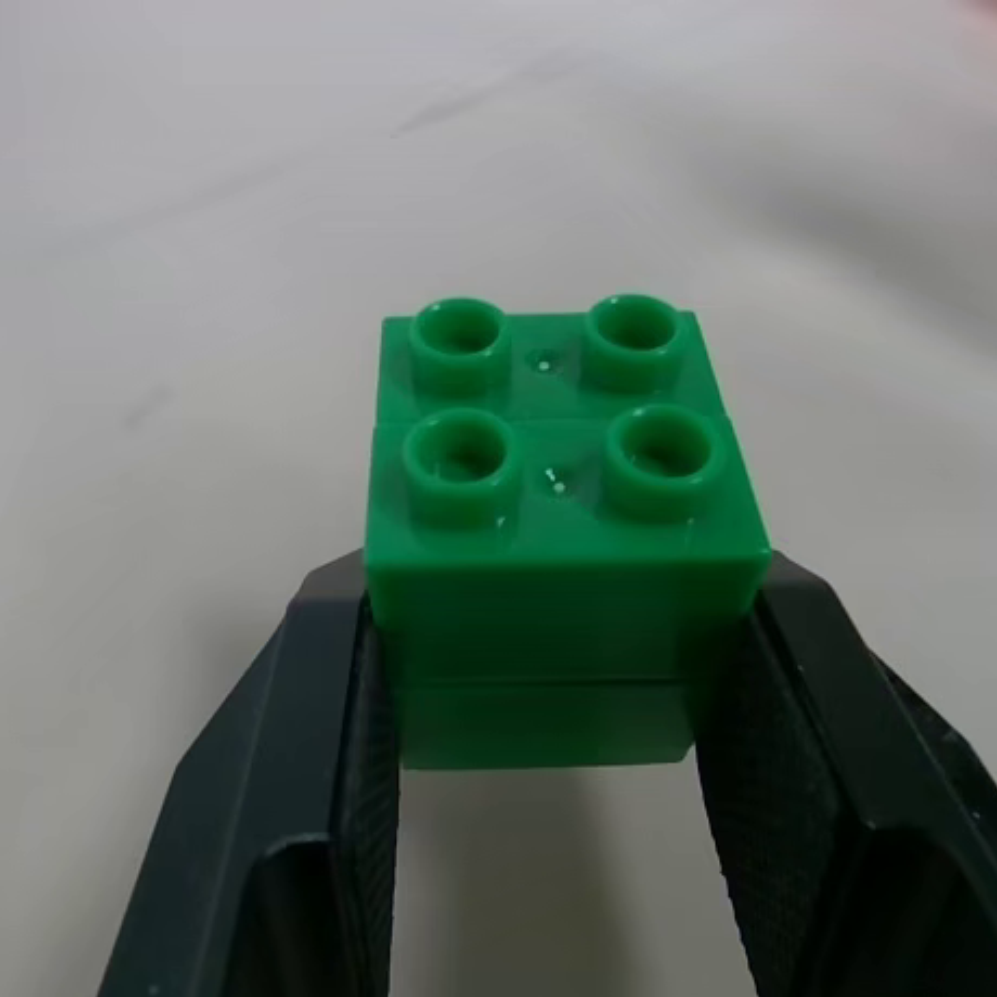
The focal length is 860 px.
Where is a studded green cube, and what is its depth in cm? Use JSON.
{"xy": [568, 542], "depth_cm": 7.0}
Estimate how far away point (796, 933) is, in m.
0.064
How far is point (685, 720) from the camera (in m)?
0.087
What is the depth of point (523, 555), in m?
0.070
